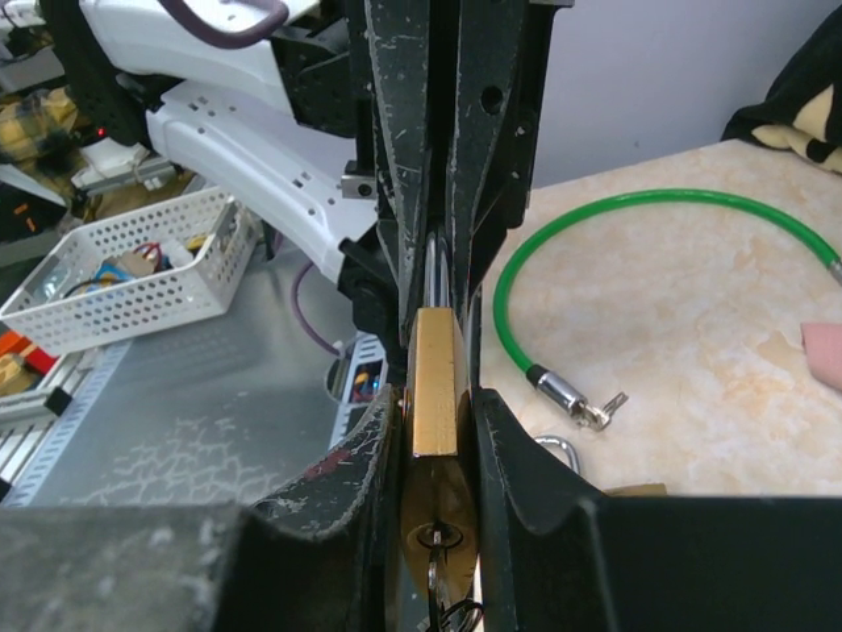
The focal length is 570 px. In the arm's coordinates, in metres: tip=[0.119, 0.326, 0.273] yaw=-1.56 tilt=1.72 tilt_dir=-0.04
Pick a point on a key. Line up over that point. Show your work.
Key: at (436, 561)
Where the gripper would land: (449, 398)
Offset right in the image ≈ -0.001 m
Offset up in the image ≈ -0.044 m
Image right, in the arm's axes = (cos(yaw), sin(yaw)) = (cos(-1.56), sin(-1.56)) = (0.011, -1.000)
Image up, in the arm's axes = (-sin(yaw), cos(yaw)) = (1.000, 0.011)
Move = offset right × image right + offset up × image up = -0.001 × (0.011, -1.000) + (-0.044) × (1.000, 0.011) = (-0.044, 0.001) m
New position = tip + move = (0.119, 0.326) + (-0.044, 0.001) = (0.075, 0.327) m
Distance to move = √((-0.044)² + 0.001²) = 0.044 m
Already lined up (within 0.02 m)? 0.044 ≥ 0.02, so no
